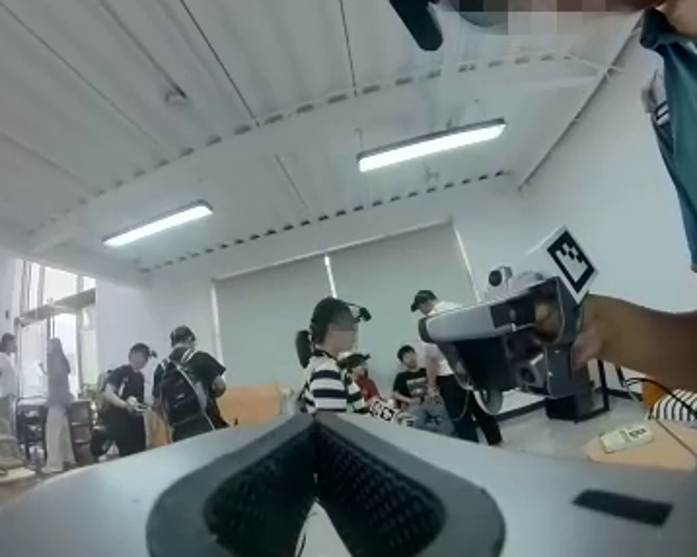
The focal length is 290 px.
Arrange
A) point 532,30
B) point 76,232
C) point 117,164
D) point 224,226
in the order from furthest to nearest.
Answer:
1. point 224,226
2. point 76,232
3. point 117,164
4. point 532,30

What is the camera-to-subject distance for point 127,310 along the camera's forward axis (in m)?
3.770

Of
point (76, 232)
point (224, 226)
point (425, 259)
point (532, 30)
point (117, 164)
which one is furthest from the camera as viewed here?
point (425, 259)

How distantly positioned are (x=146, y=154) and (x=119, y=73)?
29.33 inches

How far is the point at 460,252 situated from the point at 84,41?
3.983m

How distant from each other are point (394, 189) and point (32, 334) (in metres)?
6.558

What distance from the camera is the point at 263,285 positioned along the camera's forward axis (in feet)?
12.477

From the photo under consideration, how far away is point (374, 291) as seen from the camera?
3697 millimetres

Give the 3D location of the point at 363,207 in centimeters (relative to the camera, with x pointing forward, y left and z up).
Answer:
(365.6, -19.5, 89.5)

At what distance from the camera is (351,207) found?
11.718 feet

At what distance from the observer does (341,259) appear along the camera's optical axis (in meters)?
3.768

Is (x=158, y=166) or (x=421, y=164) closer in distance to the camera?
(x=158, y=166)

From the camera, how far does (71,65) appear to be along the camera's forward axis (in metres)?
0.884

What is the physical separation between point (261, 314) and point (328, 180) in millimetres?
1985

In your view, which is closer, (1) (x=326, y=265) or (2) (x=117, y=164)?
(2) (x=117, y=164)

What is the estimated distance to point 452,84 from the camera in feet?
5.868

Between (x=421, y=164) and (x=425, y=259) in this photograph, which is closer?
(x=421, y=164)

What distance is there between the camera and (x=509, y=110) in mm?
2220

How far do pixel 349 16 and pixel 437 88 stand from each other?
831mm

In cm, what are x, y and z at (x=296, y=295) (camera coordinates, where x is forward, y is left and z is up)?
(376.3, 66.5, -22.0)

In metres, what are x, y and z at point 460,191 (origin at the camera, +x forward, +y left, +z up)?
(3.605, -1.445, 1.082)

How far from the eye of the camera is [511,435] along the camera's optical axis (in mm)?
2770

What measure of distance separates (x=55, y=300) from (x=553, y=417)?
7.544 meters
